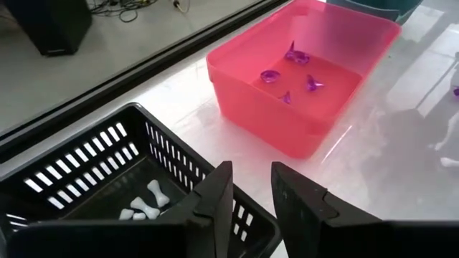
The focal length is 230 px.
Input: Give the sideways, vertical and forward/back distances from the fingertips to the black basket at (82, 181).
Output: 13.1 cm left, 4.6 cm down and 6.3 cm forward in the hand's frame.
Input: What is the projected distance from the fingertips to the pink bin at (346, 38) along the approach direction?
Output: It's 20.8 cm.
Input: Q: in the end effector's frame, how should the end effector translate to align with the pink bin at (346, 38)?
Output: The offset is 13.0 cm right and 6.6 cm up.
